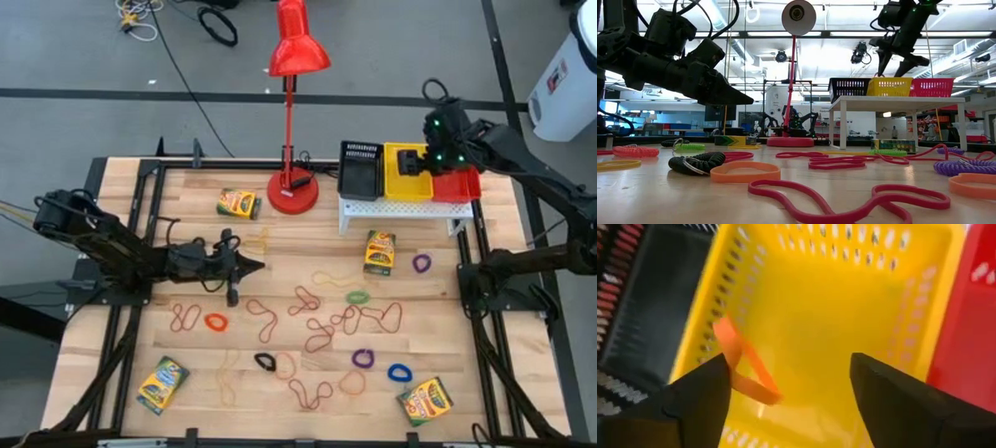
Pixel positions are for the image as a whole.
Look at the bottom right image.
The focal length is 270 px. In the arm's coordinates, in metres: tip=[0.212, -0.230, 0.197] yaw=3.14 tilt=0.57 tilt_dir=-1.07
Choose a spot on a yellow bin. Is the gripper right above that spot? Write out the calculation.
Yellow bin: pixel (924, 263)
Where the gripper would land: (819, 358)
Error right in the image ≈ 0.058 m
Error up in the image ≈ 0.048 m
Image right, in the arm's axes = (cos(yaw), sin(yaw)) = (cos(3.14), sin(3.14)) = (-1.000, 0.002)
Image up, in the arm's axes = (-sin(yaw), cos(yaw)) = (-0.002, -1.000)
Move = error right * image right + error up * image up = 0.058 * (-1.000, 0.002) + 0.048 * (-0.002, -1.000) = (-0.058, -0.048) m
New position = tip + move = (0.212, -0.230) + (-0.058, -0.048) = (0.154, -0.278) m
Distance to move = sqrt((-0.058)^2 + (-0.048)^2) = 0.075 m
Lined up (within 0.02 m)? 0.075 >= 0.02, so no
